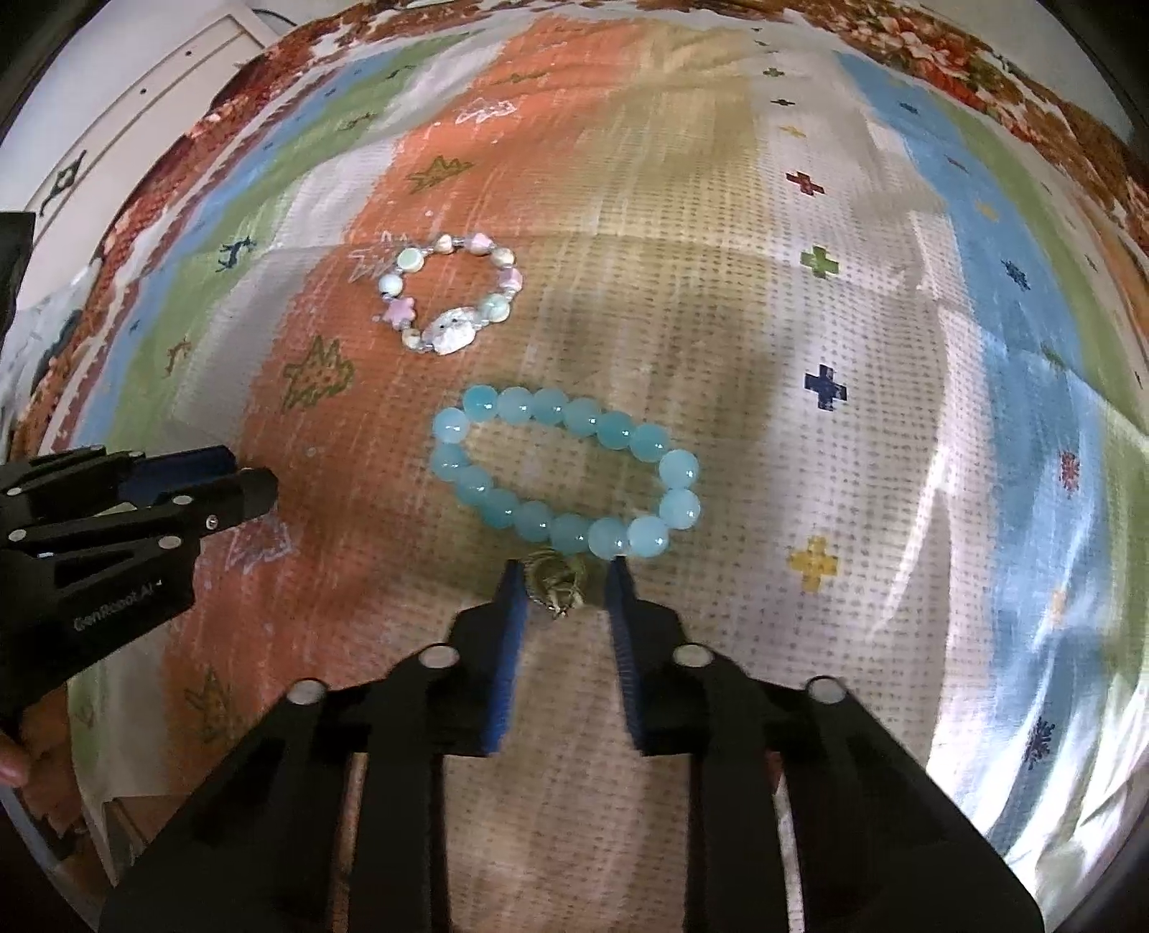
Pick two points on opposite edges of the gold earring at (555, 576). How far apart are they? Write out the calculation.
Actual size ≈ 1.9 cm
Endpoints: (552, 549), (561, 616)
Size in the image = √((561 - 552)² + (616 - 549)²) = 68 px
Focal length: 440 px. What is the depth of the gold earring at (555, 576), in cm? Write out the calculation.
Depth = focal length · actual size / size in the image = 440 · 1.9 / 68 = 12.3 cm
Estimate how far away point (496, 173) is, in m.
0.18
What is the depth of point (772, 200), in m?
0.15
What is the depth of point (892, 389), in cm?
12.2
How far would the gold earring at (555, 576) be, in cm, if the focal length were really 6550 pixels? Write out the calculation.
Depth = focal length · actual size / size in the image = 6550 · 1.9 / 68 = 183.0 cm
